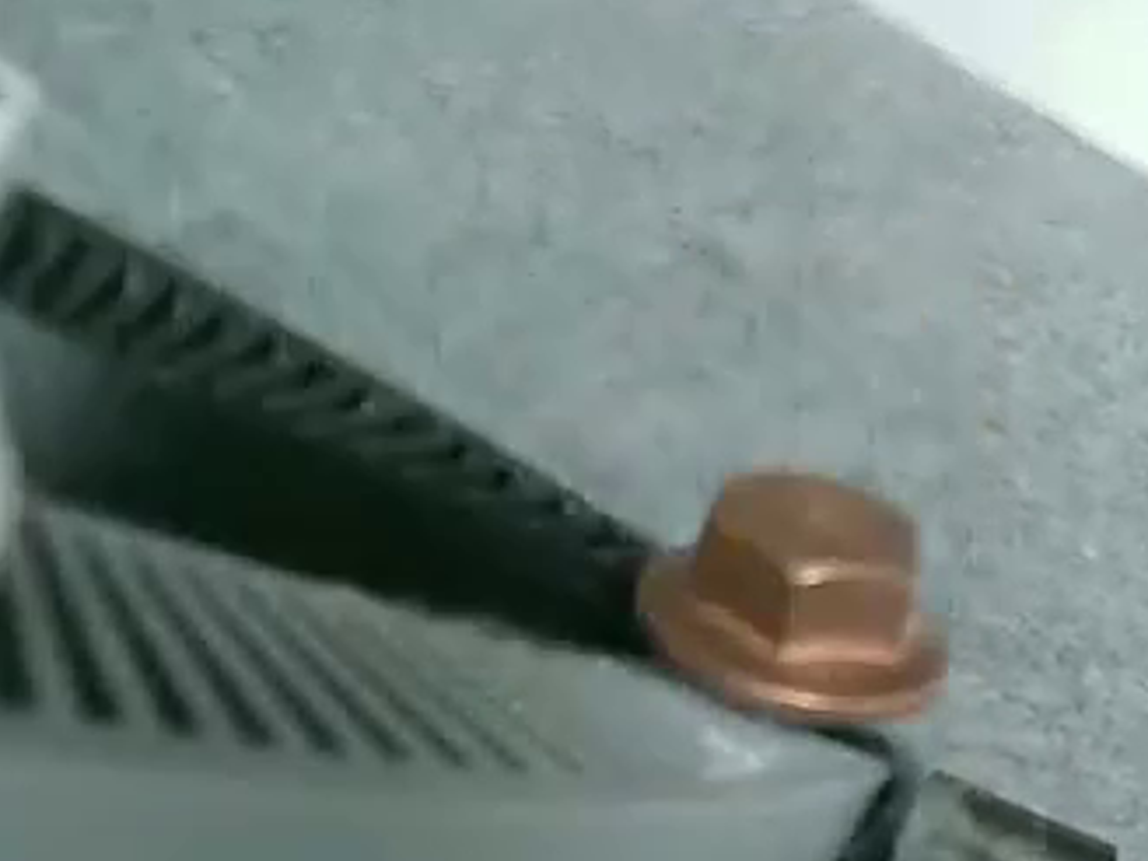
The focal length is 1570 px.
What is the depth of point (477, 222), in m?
0.38
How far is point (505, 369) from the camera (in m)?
0.34
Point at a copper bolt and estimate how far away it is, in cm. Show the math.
Location: (789, 610)
Opposite edges: (638, 596), (915, 596)
Size in the image = 915 − 638 = 277 px
Physical size ≈ 2.1 cm
Depth = focal length × physical size / size in the image = 1570 × 2.1 / 277 = 11.9 cm
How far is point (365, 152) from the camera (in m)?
0.39
